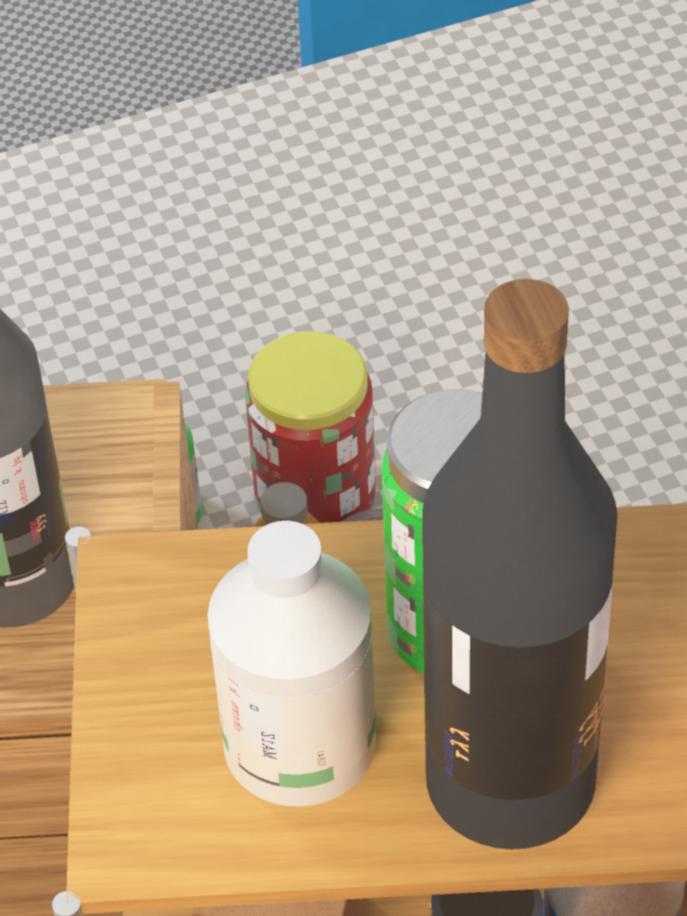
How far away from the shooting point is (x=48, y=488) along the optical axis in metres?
1.41

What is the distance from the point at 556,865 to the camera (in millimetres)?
1086

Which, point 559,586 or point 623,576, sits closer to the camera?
point 559,586

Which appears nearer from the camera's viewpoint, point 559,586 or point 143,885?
point 559,586

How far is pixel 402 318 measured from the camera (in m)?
1.94

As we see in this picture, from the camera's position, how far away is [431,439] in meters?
1.06

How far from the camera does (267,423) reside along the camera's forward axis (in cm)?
172.2

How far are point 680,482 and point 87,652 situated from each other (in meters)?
0.76

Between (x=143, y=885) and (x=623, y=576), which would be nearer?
(x=143, y=885)

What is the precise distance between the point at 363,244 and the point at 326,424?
32.1 cm

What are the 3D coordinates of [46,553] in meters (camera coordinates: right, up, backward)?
(-0.171, -0.055, -1.439)

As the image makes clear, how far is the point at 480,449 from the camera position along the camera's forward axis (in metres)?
0.93

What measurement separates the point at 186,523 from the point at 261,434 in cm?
16.3

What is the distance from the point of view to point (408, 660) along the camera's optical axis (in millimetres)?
1147

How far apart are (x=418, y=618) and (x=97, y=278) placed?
91.8cm

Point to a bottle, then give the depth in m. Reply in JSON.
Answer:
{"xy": [517, 594], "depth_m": 0.952}

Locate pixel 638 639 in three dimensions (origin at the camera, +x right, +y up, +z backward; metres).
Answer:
(0.137, -0.084, -1.163)

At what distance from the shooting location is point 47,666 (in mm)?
1454
